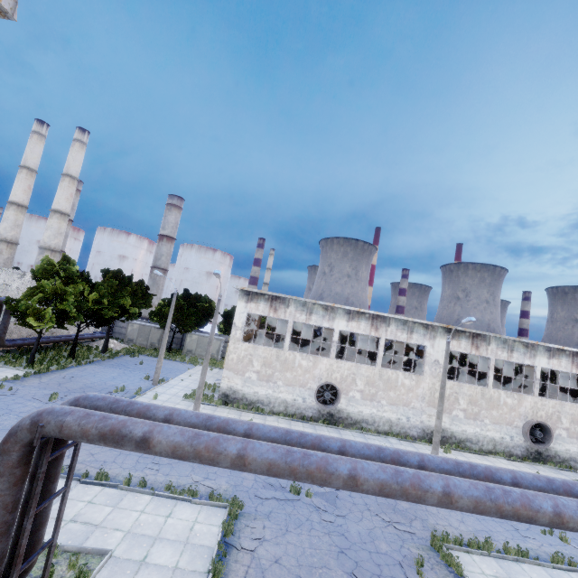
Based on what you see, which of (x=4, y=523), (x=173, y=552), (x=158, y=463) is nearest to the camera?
(x=4, y=523)

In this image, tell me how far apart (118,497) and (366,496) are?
37.0 feet

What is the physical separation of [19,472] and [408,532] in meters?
14.1

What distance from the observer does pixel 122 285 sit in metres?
34.9

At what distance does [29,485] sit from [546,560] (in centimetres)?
1906

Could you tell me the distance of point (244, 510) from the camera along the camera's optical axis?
1184cm

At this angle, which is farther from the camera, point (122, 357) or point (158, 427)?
point (122, 357)

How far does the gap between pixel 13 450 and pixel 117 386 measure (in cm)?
2139

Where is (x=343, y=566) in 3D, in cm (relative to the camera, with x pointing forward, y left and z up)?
(995, -188, -956)

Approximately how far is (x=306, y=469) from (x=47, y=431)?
505 centimetres

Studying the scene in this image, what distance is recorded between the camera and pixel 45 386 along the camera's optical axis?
831 inches

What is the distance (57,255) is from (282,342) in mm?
42511

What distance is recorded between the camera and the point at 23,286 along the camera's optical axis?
97.3ft

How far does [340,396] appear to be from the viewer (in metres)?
24.0

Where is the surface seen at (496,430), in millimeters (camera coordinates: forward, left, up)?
(24688, -17706, -12074)

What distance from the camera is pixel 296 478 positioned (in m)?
5.61

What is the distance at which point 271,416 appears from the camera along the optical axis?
2352cm

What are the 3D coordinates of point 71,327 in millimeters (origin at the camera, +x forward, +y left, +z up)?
(37562, 28231, -4989)

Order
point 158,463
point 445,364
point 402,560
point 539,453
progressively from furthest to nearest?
point 539,453
point 445,364
point 158,463
point 402,560

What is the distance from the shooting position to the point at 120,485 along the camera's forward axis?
11.8 m

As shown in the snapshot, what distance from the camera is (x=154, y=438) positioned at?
5.61 m

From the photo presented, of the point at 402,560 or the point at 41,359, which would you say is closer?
the point at 402,560
